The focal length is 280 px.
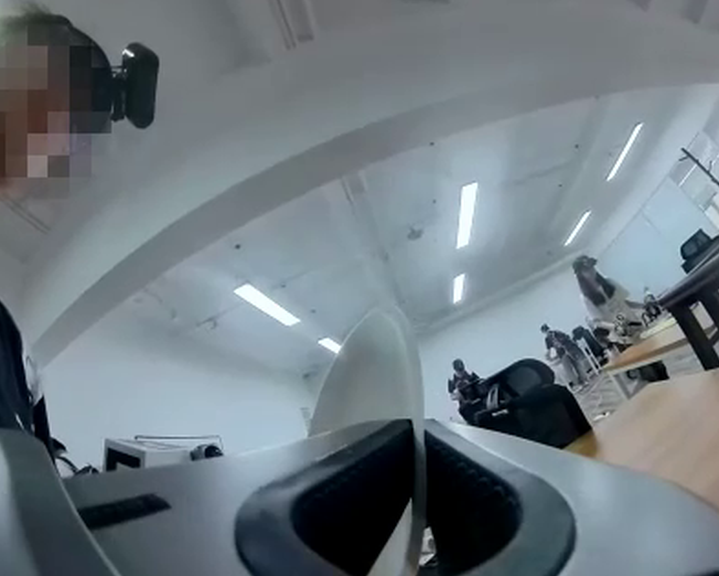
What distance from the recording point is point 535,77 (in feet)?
3.438

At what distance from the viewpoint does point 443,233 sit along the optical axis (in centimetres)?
435.6

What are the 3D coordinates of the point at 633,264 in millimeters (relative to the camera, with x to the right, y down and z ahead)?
(5644, -514, 4015)

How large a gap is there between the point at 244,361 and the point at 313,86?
4.404 metres

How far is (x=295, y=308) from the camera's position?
4.455 m

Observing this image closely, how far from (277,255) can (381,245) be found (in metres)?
1.492

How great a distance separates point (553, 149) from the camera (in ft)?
11.464

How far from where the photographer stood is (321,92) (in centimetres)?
136.0

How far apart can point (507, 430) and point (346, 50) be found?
2379 millimetres

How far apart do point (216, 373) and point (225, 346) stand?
56.4 centimetres

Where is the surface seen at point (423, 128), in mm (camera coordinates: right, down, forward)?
(283, -770, 1196)

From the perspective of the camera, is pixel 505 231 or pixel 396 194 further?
pixel 505 231

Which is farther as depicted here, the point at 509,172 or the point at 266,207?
the point at 509,172

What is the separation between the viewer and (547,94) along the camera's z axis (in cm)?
112.9

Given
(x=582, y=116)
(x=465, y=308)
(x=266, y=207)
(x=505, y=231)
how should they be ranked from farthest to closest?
(x=465, y=308), (x=505, y=231), (x=582, y=116), (x=266, y=207)

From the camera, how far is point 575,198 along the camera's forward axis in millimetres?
4424

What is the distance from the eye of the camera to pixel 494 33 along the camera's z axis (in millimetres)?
1346

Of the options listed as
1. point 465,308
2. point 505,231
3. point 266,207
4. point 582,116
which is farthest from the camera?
point 465,308

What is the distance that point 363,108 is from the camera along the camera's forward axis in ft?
3.895

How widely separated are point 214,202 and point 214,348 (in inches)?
141.48

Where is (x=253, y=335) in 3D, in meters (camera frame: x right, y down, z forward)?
(-1.751, 0.769, 4.519)

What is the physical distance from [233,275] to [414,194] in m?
2.550

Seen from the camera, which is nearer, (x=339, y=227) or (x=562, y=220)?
(x=339, y=227)
